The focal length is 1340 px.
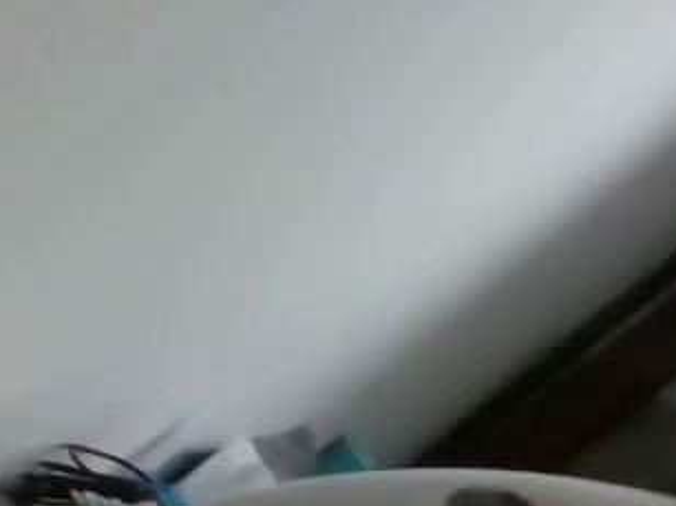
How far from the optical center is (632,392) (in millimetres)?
1526

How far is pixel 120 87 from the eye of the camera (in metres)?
0.596

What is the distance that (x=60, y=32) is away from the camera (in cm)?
54.0

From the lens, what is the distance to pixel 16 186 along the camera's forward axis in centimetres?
60.2

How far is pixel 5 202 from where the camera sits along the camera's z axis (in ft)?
1.985
